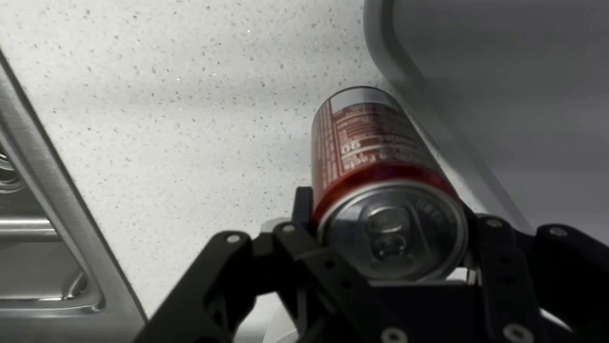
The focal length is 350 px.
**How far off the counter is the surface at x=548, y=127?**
It's 0 millimeters up.

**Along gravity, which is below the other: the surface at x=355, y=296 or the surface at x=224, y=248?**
The surface at x=224, y=248 is lower.

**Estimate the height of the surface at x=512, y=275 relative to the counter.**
Its height is 192 millimeters.

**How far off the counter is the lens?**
It's 249 millimeters up.

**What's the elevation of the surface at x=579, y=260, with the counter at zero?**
It's 177 millimeters up.

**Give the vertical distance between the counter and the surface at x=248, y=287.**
Its height is 177 millimeters.

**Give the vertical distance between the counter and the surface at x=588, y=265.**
Its height is 179 millimeters.

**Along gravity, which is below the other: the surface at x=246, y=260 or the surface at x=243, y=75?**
The surface at x=243, y=75 is lower.

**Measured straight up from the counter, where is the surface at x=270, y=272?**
It's 171 millimeters up.

